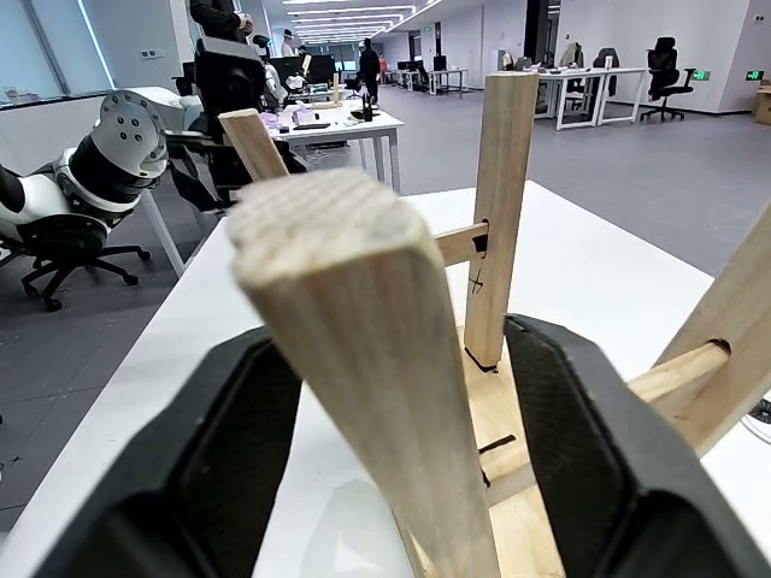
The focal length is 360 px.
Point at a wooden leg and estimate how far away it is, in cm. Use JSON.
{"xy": [510, 90], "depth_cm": 18.3}
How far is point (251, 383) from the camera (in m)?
0.068
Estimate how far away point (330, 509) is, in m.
0.249
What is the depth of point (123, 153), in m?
0.321
